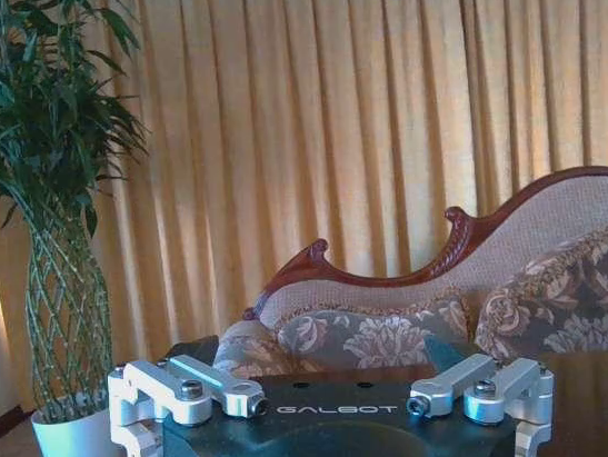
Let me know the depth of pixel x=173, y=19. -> Relative to the camera, pixel x=173, y=19 sits at a depth of 2.29 m.
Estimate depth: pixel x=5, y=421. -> The camera sees pixel x=5, y=421 at a depth of 2.29 m.
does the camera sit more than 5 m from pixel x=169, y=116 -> no
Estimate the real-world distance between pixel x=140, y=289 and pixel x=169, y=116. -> The distance from pixel x=140, y=289 to pixel x=169, y=116 is 0.94 m.
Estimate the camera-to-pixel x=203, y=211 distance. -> Measured from the camera, pixel x=203, y=211 is 2.35 m away.
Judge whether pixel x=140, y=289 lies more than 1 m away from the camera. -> yes
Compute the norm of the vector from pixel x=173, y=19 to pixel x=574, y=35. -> The Euclidean distance from pixel x=173, y=19 to pixel x=574, y=35 measures 2.05 m.
